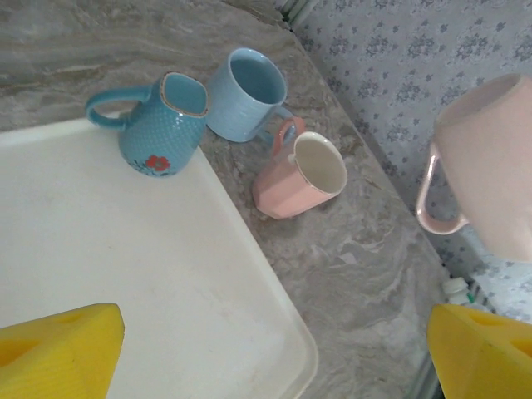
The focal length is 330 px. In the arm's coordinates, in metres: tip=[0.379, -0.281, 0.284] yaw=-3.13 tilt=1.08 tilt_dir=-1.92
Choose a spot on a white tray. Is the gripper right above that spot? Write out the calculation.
White tray: pixel (95, 232)
Going straight down, the gripper lands at: (112, 364)
Gap right in the picture ≈ -0.043 m
Gap up in the picture ≈ 0.117 m
Picture right, in the arm's axes = (cos(yaw), sin(yaw)) = (cos(-3.13), sin(-3.13)) = (-1.000, -0.012)
Picture up, in the arm's axes = (-sin(yaw), cos(yaw)) = (0.012, -1.000)
Move = gap right × picture right + gap up × picture up = -0.043 × (-1.000, -0.012) + 0.117 × (0.012, -1.000) = (0.044, -0.116) m
Target = tip + move = (0.379, -0.281) + (0.044, -0.116) = (0.423, -0.397) m
Length of the move = √(0.044² + (-0.116)²) = 0.124 m
Lined up (within 0.02 m)? 0.124 ≥ 0.02, so no
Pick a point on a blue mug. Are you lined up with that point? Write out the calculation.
Blue mug: pixel (161, 132)
Going straight down, the gripper lands at: (112, 364)
Gap right in the picture ≈ -0.014 m (measured in the arm's xy plane; from this camera angle, the point appears right of the landing spot)
Gap up in the picture ≈ 0.200 m
Picture right, in the arm's axes = (cos(yaw), sin(yaw)) = (cos(-3.13), sin(-3.13)) = (-1.000, -0.012)
Picture up, in the arm's axes = (-sin(yaw), cos(yaw)) = (0.012, -1.000)
Move = gap right × picture right + gap up × picture up = -0.014 × (-1.000, -0.012) + 0.200 × (0.012, -1.000) = (0.016, -0.200) m
Target = tip + move = (0.379, -0.281) + (0.016, -0.200) = (0.395, -0.481) m
Length of the move = √(0.016² + (-0.200)²) = 0.201 m
Lined up (within 0.02 m)? 0.201 ≥ 0.02, so no
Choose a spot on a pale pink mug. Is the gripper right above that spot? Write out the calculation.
Pale pink mug: pixel (320, 174)
Going straight down, the gripper lands at: (112, 364)
Gap right in the picture ≈ 0.187 m
Gap up in the picture ≈ 0.224 m
Picture right, in the arm's axes = (cos(yaw), sin(yaw)) = (cos(-3.13), sin(-3.13)) = (-1.000, -0.012)
Picture up, in the arm's axes = (-sin(yaw), cos(yaw)) = (0.012, -1.000)
Move = gap right × picture right + gap up × picture up = 0.187 × (-1.000, -0.012) + 0.224 × (0.012, -1.000) = (-0.184, -0.226) m
Target = tip + move = (0.379, -0.281) + (-0.184, -0.226) = (0.195, -0.507) m
Length of the move = √((-0.184)² + (-0.226)²) = 0.291 m
Lined up (within 0.02 m)? 0.291 ≥ 0.02, so no
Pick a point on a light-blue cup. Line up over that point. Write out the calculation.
Light-blue cup: pixel (244, 120)
Going straight down, the gripper lands at: (112, 364)
Gap right in the picture ≈ 0.088 m
Gap up in the picture ≈ 0.290 m
Picture right, in the arm's axes = (cos(yaw), sin(yaw)) = (cos(-3.13), sin(-3.13)) = (-1.000, -0.012)
Picture up, in the arm's axes = (-sin(yaw), cos(yaw)) = (0.012, -1.000)
Move = gap right × picture right + gap up × picture up = 0.088 × (-1.000, -0.012) + 0.290 × (0.012, -1.000) = (-0.085, -0.291) m
Target = tip + move = (0.379, -0.281) + (-0.085, -0.291) = (0.294, -0.572) m
Length of the move = √((-0.085)² + (-0.291)²) = 0.303 m
Lined up already (within 0.02 m)? 0.303 ≥ 0.02, so no
